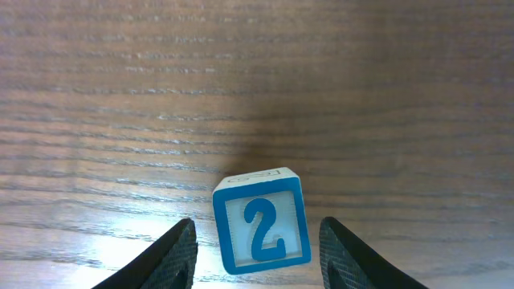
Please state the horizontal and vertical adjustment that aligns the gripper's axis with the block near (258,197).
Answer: 0.1 centimetres right and 2.0 centimetres up
